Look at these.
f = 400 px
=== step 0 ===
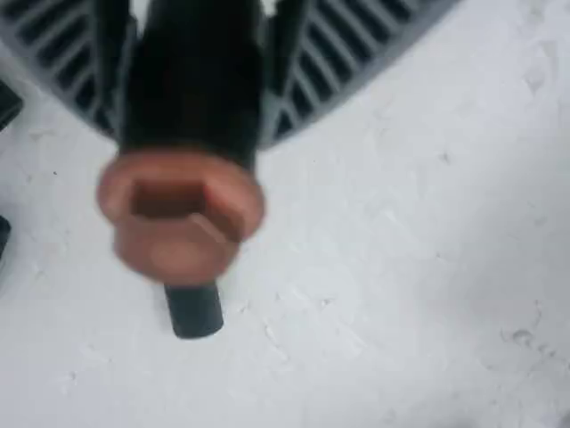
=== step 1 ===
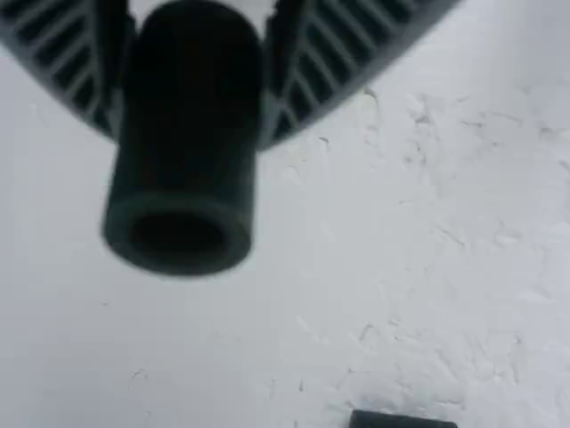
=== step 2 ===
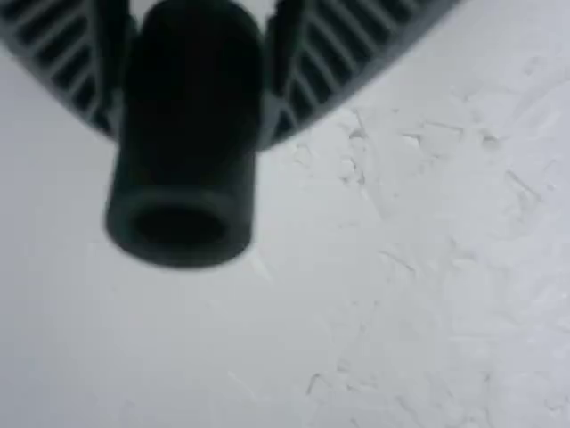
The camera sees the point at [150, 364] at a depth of 9.9 inches.
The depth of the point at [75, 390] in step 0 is 9.8 inches.
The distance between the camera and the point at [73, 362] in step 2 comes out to 10.1 inches.
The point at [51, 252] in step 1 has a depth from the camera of 10.7 inches.
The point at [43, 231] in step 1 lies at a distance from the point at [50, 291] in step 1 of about 1.6 inches.
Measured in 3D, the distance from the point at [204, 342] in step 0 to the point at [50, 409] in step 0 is 3.9 inches.
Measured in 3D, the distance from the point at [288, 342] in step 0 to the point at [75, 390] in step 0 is 5.3 inches.
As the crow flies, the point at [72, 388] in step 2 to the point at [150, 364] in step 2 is 2.2 inches.
